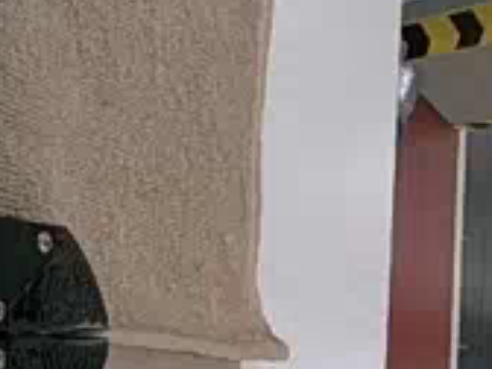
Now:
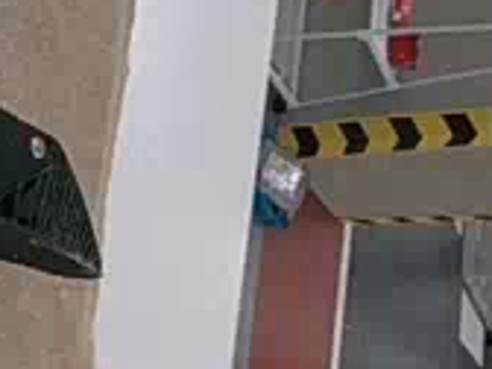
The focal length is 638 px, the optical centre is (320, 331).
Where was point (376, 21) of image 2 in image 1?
out of view
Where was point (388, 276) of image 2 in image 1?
out of view
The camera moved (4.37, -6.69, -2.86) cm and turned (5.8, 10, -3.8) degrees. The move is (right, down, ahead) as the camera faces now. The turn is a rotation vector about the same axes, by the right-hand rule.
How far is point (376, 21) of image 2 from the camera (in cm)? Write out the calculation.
Match in image 1: out of view, so can't triangulate
Estimated depth ≈ 194.7 cm
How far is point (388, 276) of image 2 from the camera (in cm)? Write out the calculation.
Match in image 1: out of view, so can't triangulate
Estimated depth ≈ 407.5 cm
